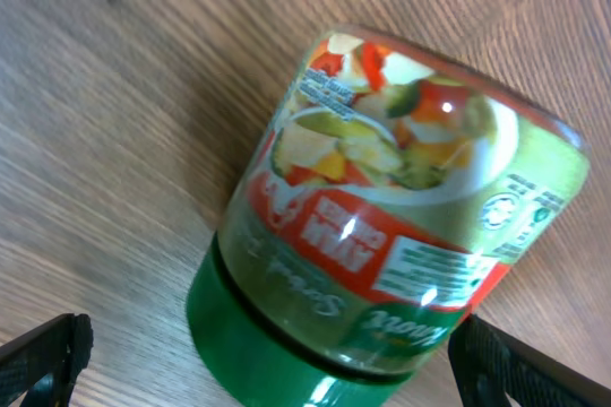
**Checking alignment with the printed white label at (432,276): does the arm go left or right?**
Hmm, right.

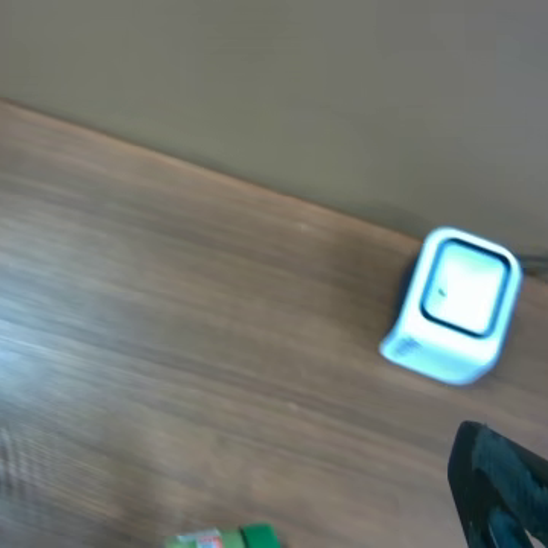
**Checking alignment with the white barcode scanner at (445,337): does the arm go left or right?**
Hmm, right.

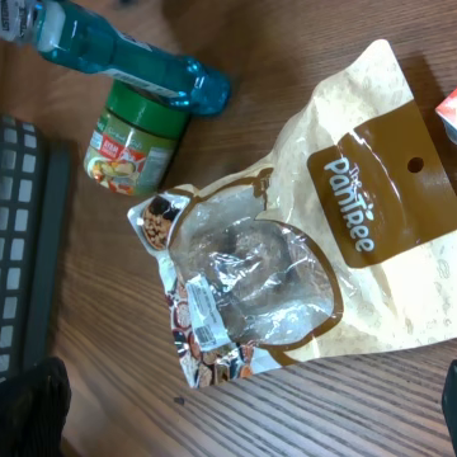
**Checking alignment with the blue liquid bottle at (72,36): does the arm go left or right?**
Hmm, left.

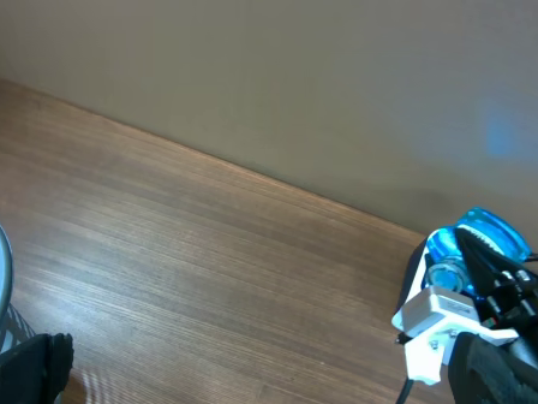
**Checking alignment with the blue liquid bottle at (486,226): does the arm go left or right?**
Hmm, right.

